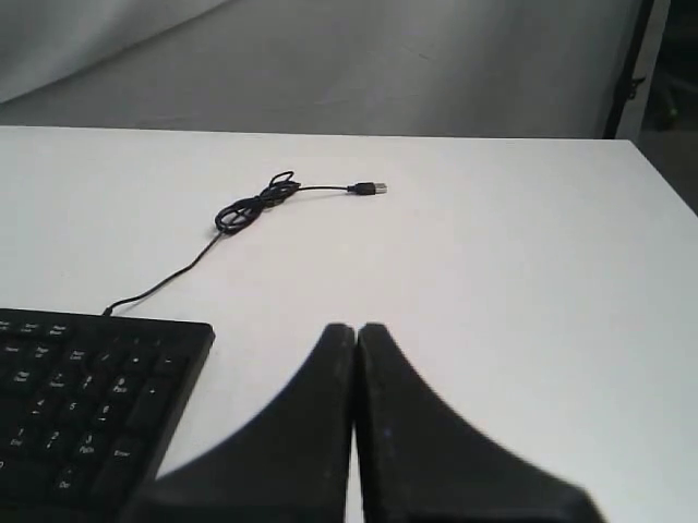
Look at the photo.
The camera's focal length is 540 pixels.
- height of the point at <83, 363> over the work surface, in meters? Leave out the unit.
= 0.032
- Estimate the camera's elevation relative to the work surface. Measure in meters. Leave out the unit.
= 0.254
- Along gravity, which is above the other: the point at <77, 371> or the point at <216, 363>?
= point at <77, 371>
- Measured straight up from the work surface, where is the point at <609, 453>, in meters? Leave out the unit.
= 0.000
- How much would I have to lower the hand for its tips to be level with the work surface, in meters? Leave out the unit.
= 0.158
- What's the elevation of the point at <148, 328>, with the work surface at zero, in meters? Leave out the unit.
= 0.028
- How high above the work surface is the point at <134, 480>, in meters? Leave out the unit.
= 0.026
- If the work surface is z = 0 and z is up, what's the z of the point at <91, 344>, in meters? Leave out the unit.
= 0.032
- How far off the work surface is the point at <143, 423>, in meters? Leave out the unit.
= 0.026
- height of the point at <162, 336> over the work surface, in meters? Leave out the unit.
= 0.027
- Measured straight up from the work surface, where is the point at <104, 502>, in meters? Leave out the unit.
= 0.027
